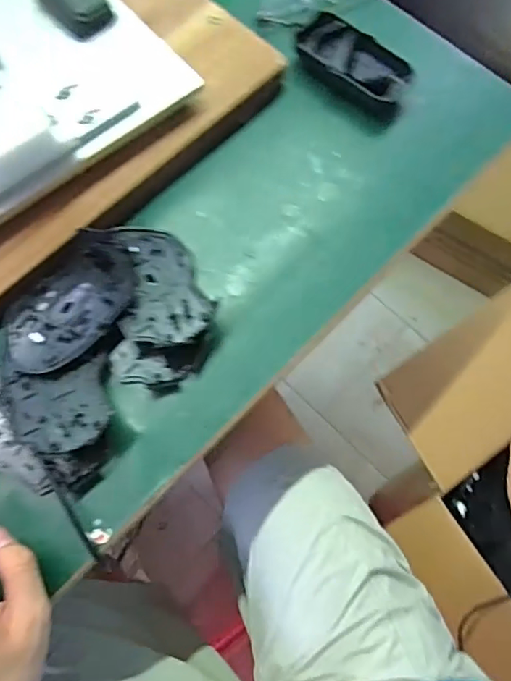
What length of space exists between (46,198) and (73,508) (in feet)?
0.757

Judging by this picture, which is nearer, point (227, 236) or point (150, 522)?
point (227, 236)

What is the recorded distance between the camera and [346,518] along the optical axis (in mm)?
513

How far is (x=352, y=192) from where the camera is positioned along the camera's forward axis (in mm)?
458

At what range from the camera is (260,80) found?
0.453m

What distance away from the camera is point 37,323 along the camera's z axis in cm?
38.8

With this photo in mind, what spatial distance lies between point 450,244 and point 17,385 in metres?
1.000

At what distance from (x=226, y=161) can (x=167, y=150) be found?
0.184 ft

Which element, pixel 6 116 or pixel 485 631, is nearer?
pixel 6 116

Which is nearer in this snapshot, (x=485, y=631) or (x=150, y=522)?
(x=485, y=631)

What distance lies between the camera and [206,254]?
43.3cm

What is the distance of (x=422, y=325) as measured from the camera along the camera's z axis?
118.9 cm

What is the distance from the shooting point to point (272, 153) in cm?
46.6

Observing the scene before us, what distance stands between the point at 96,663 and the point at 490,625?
0.492 meters

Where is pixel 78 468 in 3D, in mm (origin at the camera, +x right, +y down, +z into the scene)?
(-125, 90, 372)

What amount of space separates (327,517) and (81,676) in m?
0.267

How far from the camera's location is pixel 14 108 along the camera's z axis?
1.183 feet

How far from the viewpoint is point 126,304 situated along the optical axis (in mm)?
389

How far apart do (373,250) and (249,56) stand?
7.94 inches

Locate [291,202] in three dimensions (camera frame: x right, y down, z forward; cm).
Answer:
(3.1, -12.0, 45.4)

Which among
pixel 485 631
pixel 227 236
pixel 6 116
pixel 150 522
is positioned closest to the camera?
pixel 6 116

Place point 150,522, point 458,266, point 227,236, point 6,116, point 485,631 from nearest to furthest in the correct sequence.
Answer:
point 6,116, point 227,236, point 485,631, point 150,522, point 458,266

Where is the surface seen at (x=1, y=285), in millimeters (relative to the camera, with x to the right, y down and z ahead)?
(-189, -41, 392)
